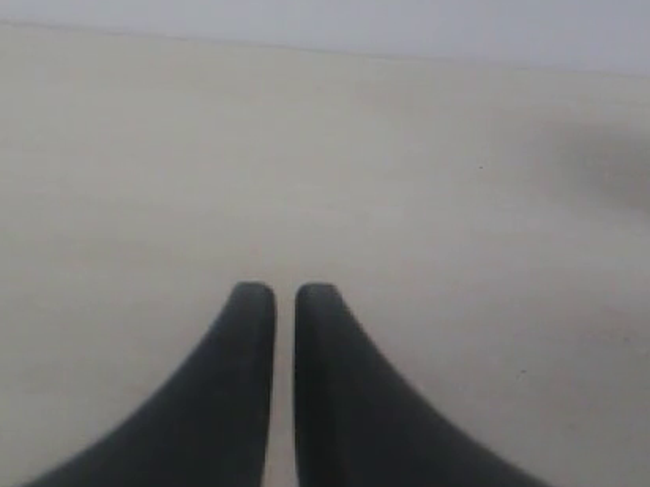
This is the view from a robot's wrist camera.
> Tell which is farther away: the spot at pixel 43,293 or the spot at pixel 493,207.
the spot at pixel 493,207
> How far apart, point to point, are the spot at pixel 175,84 and the spot at pixel 245,306?
20.1 inches
> Could you estimate how far the spot at pixel 508,169 is from the camera?
21.3 inches
> From this vantage point, how far off is the spot at pixel 245,306?
4.5 inches
